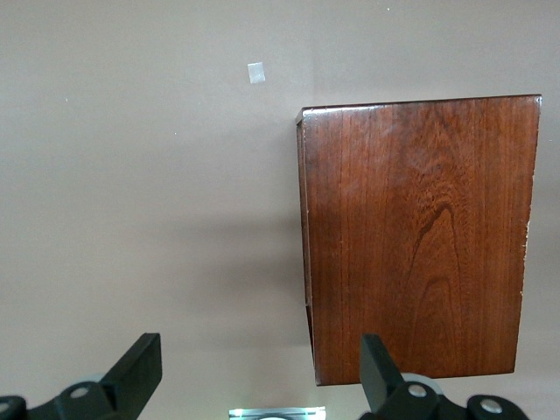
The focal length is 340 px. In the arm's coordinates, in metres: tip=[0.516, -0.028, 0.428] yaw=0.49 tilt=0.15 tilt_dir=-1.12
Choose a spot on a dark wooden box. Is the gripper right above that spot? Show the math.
Dark wooden box: at (415, 188)
Going straight down, the gripper lands at: (277, 189)
Error right in the picture ≈ 0.157 m
Error up in the picture ≈ 0.034 m
Picture right, in the arm's axes = (cos(yaw), sin(yaw)) = (cos(0.49), sin(0.49)) = (0.882, 0.471)
Picture up, in the arm's axes = (-sin(yaw), cos(yaw)) = (-0.471, 0.882)
Move = error right × picture right + error up × picture up = 0.157 × (0.882, 0.471) + 0.034 × (-0.471, 0.882) = (0.122, 0.104) m
Target = tip + move = (0.516, -0.028) + (0.122, 0.104) = (0.638, 0.076) m
Length of the move = √(0.122² + 0.104²) = 0.160 m
Lined up (within 0.02 m)? 0.160 ≥ 0.02, so no
